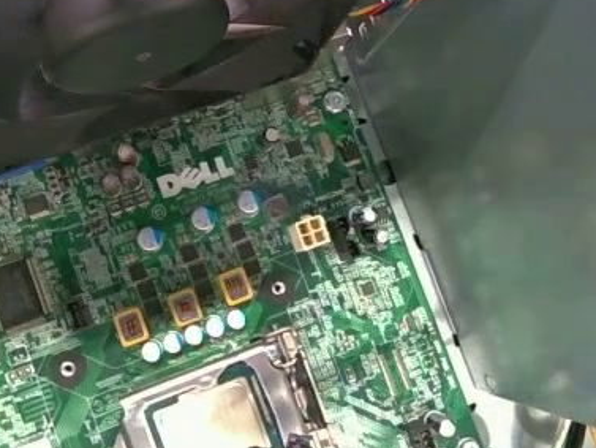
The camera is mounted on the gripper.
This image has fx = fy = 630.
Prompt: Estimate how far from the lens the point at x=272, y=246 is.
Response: 0.221 meters

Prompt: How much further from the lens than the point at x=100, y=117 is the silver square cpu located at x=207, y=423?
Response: 0.044 meters

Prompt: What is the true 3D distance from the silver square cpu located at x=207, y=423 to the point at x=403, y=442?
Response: 0.070 meters

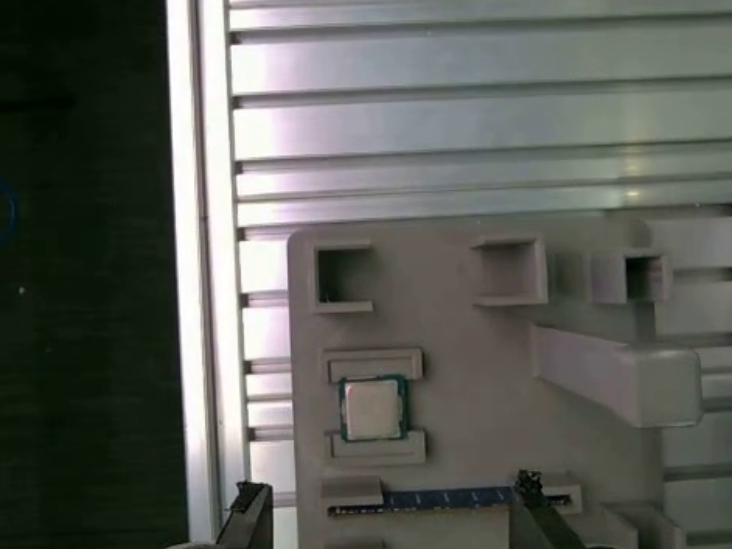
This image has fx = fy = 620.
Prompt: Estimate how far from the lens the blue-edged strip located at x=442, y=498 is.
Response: 0.352 meters

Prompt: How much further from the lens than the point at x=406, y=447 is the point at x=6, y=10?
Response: 0.844 meters

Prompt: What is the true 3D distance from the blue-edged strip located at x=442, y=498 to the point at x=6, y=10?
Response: 1.314 meters

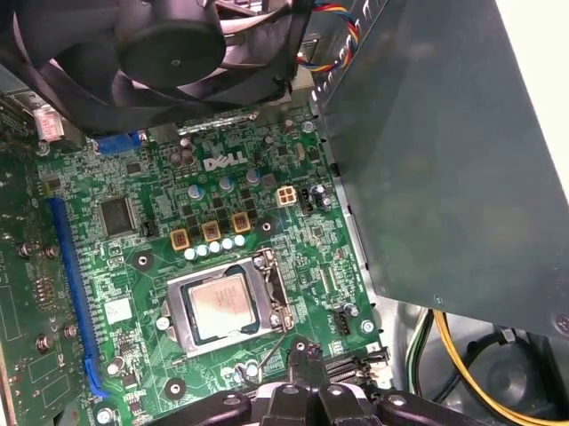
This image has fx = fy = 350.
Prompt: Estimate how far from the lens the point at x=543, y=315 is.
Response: 0.104 meters

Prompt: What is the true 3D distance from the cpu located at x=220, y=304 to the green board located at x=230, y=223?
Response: 0.049 meters

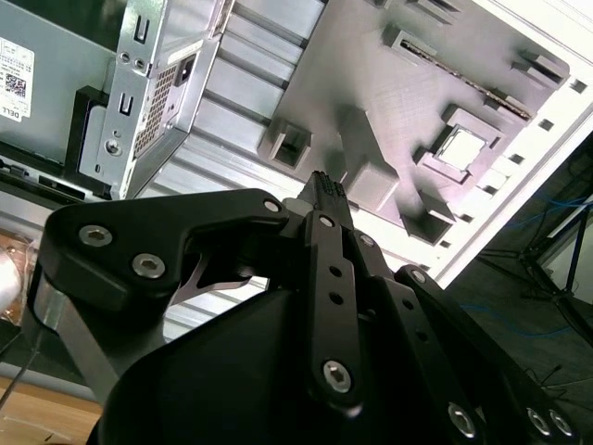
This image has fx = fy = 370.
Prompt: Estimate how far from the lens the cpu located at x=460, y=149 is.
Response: 0.350 meters

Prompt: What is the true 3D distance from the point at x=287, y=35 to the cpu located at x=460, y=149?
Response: 0.193 meters

